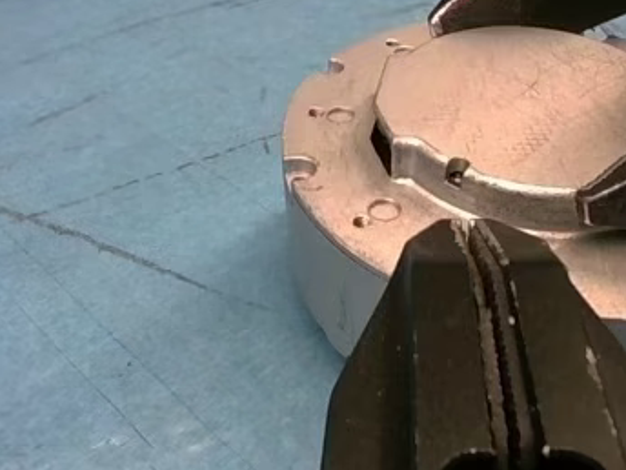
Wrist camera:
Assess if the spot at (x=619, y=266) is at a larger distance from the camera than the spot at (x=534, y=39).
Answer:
No
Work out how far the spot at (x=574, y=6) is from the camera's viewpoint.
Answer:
0.149 metres
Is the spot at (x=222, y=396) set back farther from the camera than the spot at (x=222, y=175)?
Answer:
No
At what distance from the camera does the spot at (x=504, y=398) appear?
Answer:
0.066 metres
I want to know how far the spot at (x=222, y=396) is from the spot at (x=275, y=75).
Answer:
0.120 metres
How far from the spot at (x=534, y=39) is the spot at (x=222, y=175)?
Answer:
0.084 metres
